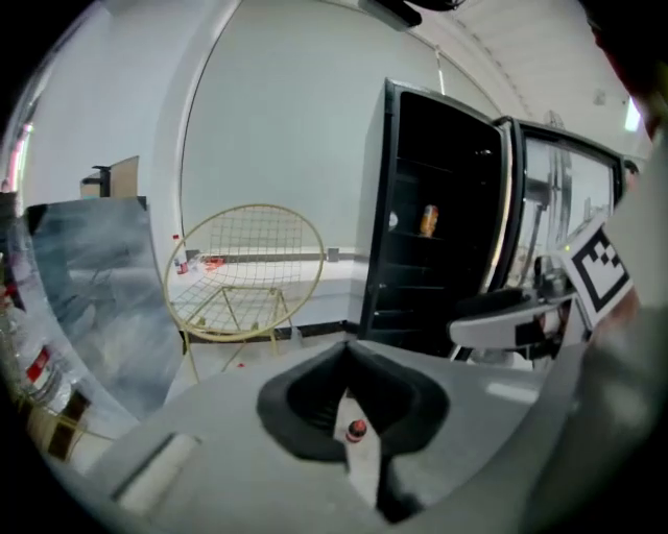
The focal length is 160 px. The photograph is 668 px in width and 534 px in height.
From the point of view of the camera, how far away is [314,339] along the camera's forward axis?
2.953 feet

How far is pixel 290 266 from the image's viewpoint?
2.912 ft

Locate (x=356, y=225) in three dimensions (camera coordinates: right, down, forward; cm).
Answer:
(11.4, -24.7, 98.2)

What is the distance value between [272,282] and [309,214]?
43.3cm

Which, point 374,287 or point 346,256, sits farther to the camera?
point 346,256

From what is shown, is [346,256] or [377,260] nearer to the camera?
[377,260]

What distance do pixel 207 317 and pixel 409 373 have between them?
991 mm

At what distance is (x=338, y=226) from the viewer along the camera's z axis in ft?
3.13

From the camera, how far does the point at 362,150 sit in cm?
82.6

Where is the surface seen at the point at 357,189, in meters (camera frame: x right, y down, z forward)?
(0.115, -0.460, 0.902)

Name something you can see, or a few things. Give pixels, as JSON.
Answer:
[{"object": "black fridge", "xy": [439, 239]}, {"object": "bottle", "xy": [355, 429]}]

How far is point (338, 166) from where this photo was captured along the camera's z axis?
826 mm

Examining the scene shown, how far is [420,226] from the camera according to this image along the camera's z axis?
626mm

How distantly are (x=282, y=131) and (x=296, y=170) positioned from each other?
238 millimetres

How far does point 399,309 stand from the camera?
73.4cm

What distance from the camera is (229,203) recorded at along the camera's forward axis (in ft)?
2.40

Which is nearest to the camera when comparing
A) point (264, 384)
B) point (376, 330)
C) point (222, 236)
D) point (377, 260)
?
point (264, 384)

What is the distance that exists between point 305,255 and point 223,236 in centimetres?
50.0
